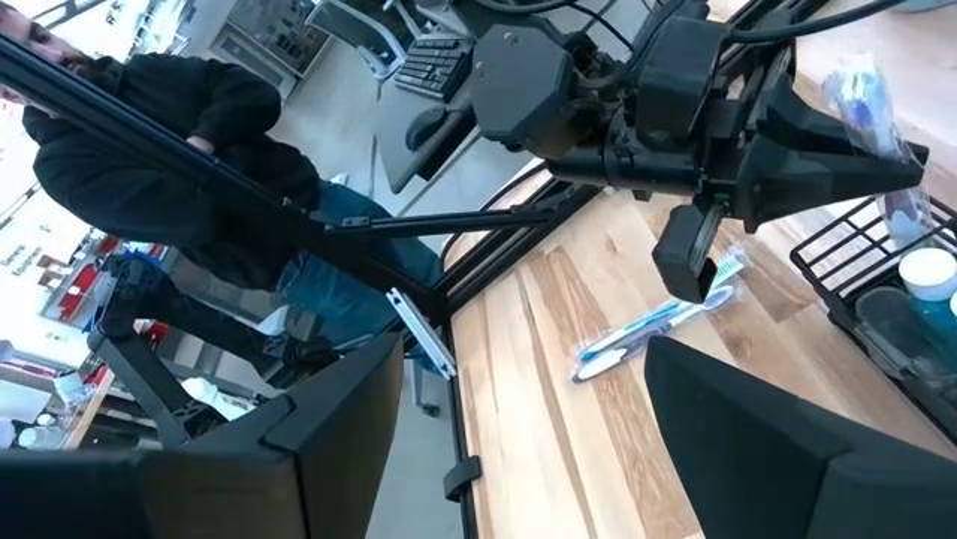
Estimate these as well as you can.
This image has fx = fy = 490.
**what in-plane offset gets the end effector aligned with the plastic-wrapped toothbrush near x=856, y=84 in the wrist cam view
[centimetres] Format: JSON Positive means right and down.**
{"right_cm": 14.7, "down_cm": -5.8}

